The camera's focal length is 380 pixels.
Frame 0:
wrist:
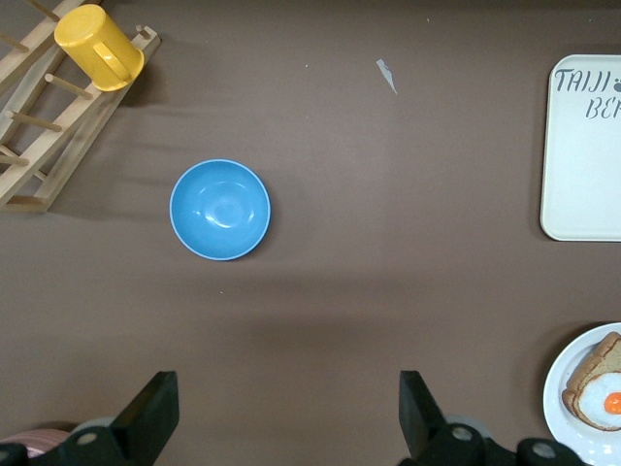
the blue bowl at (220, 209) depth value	54.0 cm
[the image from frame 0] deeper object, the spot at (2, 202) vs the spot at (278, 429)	The spot at (278, 429)
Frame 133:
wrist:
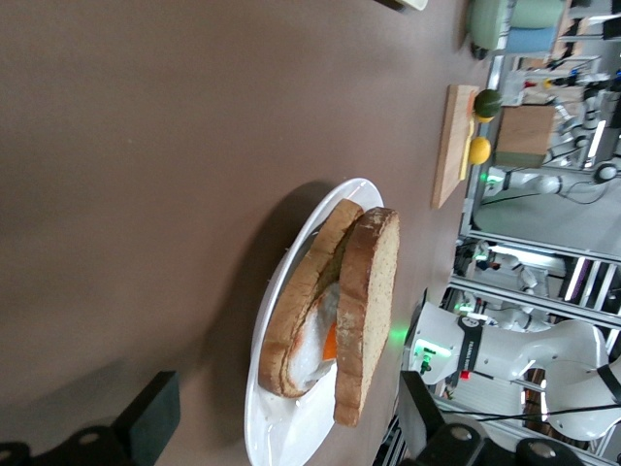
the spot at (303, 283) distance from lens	22.9 cm
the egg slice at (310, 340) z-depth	24.5 cm
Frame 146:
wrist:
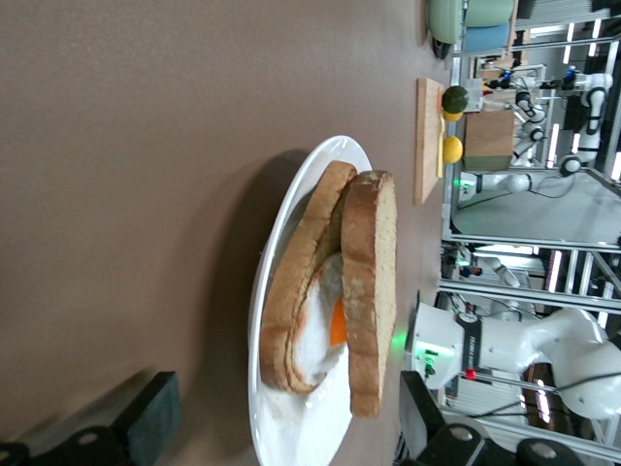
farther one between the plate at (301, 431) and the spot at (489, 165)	The spot at (489, 165)
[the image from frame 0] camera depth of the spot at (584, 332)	57.1 cm
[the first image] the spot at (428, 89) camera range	53.9 cm
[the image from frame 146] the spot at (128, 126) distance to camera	13.0 cm
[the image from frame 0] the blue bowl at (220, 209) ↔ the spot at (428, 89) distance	34.5 cm
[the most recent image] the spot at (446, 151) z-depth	108.0 cm
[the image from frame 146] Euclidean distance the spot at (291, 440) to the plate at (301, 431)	1.5 cm
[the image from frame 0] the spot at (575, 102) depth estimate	54.0 cm
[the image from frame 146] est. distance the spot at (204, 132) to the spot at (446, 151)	103.1 cm
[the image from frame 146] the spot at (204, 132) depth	16.6 cm
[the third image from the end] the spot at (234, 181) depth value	53.0 cm
